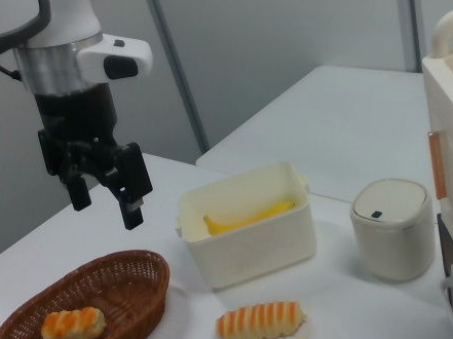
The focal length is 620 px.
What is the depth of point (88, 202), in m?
0.76
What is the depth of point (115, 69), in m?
0.63
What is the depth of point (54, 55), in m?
0.60
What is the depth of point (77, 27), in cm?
60.3
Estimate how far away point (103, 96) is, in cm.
65.2
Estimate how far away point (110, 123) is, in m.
0.67
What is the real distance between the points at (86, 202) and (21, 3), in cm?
28.8
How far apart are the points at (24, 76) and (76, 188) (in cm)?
16.8
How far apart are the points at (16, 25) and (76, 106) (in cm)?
11.2
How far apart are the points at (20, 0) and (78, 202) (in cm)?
28.2
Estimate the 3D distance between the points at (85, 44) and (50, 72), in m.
0.04
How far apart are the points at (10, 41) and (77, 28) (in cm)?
7.4
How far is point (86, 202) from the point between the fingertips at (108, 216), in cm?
4.4
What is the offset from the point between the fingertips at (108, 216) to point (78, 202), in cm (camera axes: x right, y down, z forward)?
-4.0, -1.5, 1.4
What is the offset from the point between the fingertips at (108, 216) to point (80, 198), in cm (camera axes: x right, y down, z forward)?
-3.8, -2.0, 1.5
